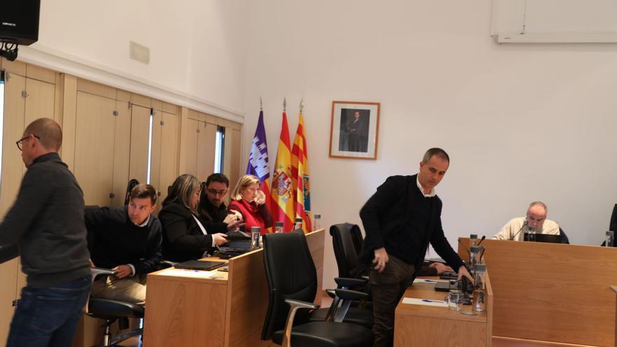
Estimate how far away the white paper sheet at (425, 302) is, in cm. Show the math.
Edge pixels: (402, 300), (448, 304)
True size ≈ 25.9 cm
Size in the image = sqrt((448 - 402)^2 + (304 - 300)^2) = 46 px
Focal length ≈ 620 px
Distance = focal length * true size / size in the image = 620 * 25.9 / 46 = 349.1 cm
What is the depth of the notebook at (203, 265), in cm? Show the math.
Edge pixels: (175, 264), (225, 266)
True size ≈ 32.8 cm
Size in the image = sqrt((225 - 175)^2 + (266 - 264)^2) = 50 px
Distance = focal length * true size / size in the image = 620 * 32.8 / 50 = 406.7 cm
